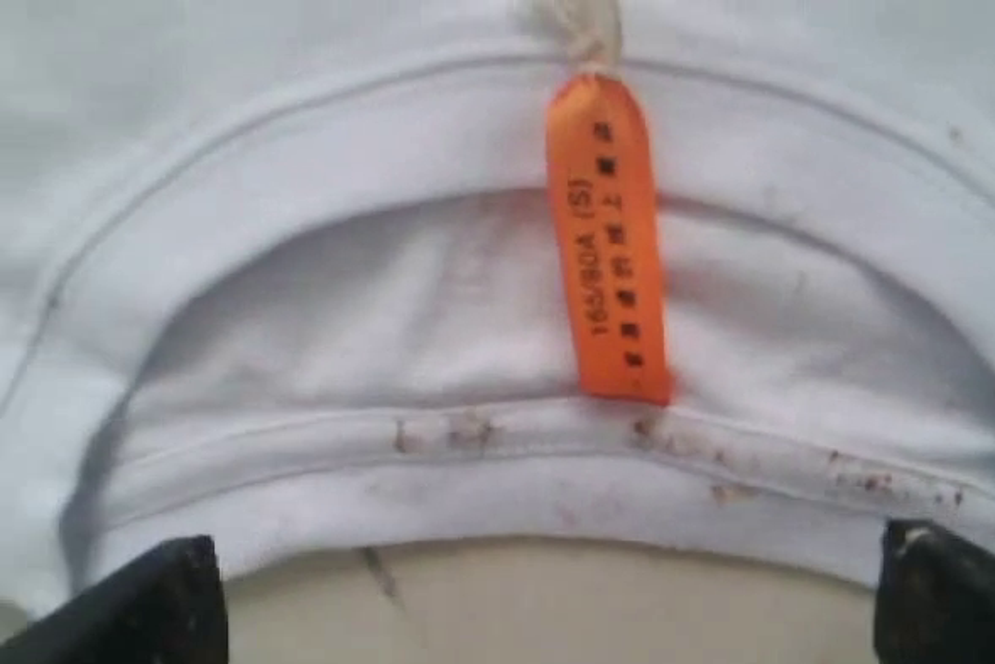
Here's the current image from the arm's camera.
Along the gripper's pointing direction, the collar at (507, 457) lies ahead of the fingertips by 3 centimeters.
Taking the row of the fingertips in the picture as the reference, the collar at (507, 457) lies above it.
